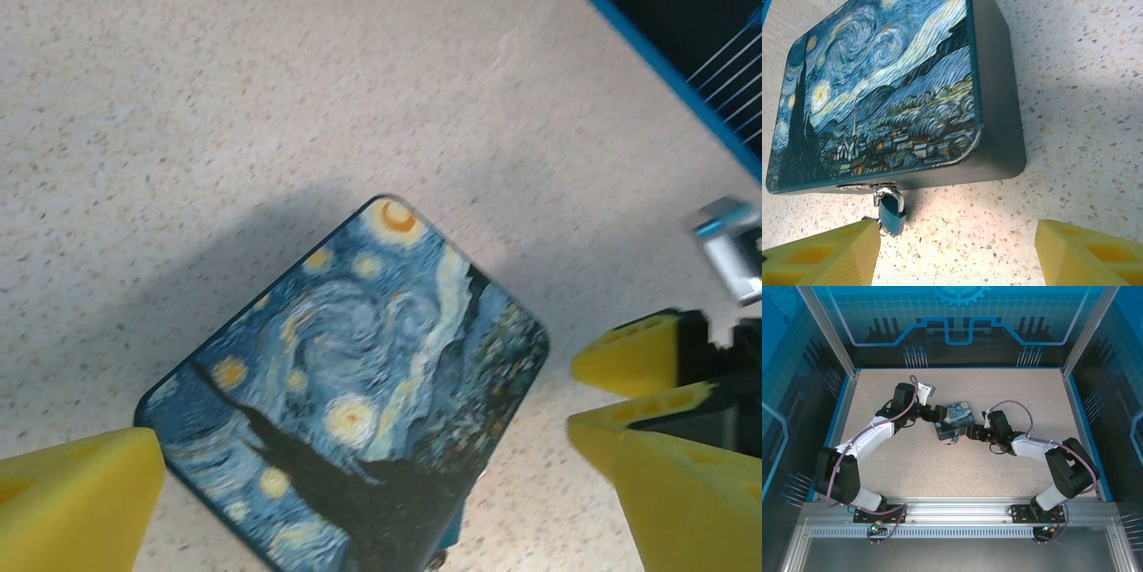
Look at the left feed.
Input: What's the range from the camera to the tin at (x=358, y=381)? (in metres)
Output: 0.208
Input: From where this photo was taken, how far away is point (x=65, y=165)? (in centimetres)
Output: 28.8
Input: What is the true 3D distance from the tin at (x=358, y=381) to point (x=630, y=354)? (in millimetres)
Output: 168
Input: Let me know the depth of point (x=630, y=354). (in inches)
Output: 10.6
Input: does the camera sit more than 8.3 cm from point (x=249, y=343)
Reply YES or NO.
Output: YES
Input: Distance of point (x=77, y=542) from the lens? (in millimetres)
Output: 70
